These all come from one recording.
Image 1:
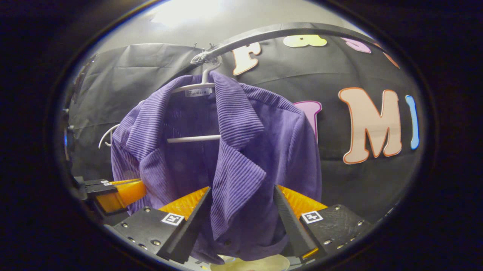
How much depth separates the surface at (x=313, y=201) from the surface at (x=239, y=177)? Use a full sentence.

The difference in camera distance, the surface at (x=239, y=177) minus the surface at (x=313, y=201), is 0.05 meters.

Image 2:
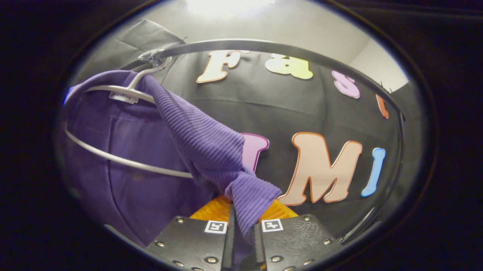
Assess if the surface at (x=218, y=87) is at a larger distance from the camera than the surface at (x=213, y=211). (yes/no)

yes

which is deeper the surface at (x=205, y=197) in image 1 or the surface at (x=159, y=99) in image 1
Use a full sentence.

Of the surface at (x=205, y=197) in image 1 and the surface at (x=159, y=99) in image 1, the more distant from the viewpoint is the surface at (x=159, y=99) in image 1.

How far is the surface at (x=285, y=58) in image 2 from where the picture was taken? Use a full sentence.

The distance from the camera to the surface at (x=285, y=58) in image 2 is 0.49 meters.

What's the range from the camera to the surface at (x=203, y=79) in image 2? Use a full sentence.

The camera sees the surface at (x=203, y=79) in image 2 at a depth of 0.54 meters.

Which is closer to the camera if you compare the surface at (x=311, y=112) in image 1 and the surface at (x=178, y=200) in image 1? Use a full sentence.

Between the surface at (x=178, y=200) in image 1 and the surface at (x=311, y=112) in image 1, the nearer to the camera turns out to be the surface at (x=178, y=200) in image 1.

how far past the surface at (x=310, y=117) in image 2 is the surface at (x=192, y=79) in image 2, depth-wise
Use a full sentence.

Taking the surface at (x=310, y=117) in image 2 as the reference, the surface at (x=192, y=79) in image 2 is farther away by 0.17 meters.

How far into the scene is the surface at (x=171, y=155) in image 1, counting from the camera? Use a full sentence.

Along the camera's viewing axis, the surface at (x=171, y=155) in image 1 is 0.16 meters out.

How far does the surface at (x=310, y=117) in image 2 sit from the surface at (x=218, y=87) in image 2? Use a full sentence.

The Euclidean distance from the surface at (x=218, y=87) in image 2 to the surface at (x=310, y=117) in image 2 measures 0.42 meters.

